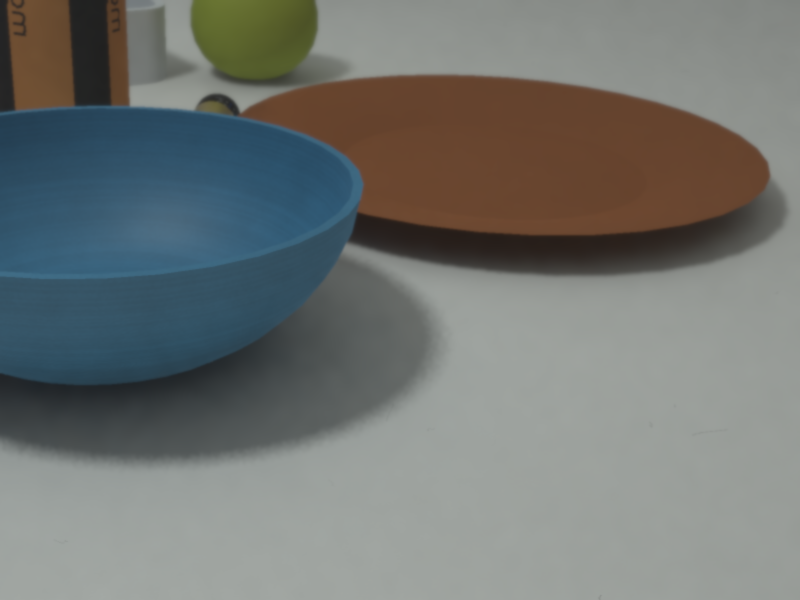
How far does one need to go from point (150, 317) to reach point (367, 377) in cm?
8.1

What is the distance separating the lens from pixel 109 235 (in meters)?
0.43

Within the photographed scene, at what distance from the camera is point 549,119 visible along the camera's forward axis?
0.61m

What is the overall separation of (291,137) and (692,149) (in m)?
0.22

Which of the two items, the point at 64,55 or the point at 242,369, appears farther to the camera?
the point at 64,55

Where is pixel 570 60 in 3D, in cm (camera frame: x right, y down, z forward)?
(10.5, -14.8, 76.7)

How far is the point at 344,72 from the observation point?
710 mm

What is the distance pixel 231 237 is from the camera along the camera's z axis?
16.65 inches

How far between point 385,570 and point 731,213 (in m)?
0.29

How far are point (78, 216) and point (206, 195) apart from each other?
0.04m

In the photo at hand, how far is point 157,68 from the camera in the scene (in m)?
0.67

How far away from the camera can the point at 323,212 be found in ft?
1.30

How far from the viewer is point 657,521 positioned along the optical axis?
30.6 centimetres

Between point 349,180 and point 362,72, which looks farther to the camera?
point 362,72

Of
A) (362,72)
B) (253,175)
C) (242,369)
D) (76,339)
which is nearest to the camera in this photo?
(76,339)

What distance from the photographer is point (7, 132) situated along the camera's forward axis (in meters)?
0.42

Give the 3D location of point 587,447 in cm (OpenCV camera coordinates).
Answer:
(5.1, 4.0, 33.7)
